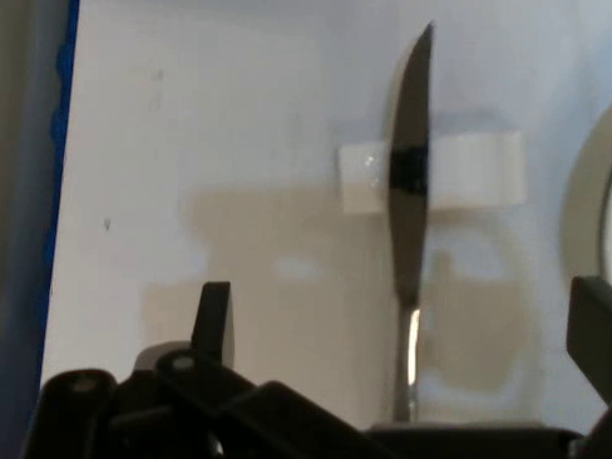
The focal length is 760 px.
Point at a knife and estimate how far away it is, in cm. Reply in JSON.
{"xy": [406, 203], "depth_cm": 32.5}
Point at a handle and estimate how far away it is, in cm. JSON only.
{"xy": [404, 413], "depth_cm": 33.4}
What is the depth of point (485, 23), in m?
0.32
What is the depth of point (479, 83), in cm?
32.5
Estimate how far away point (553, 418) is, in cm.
32.1
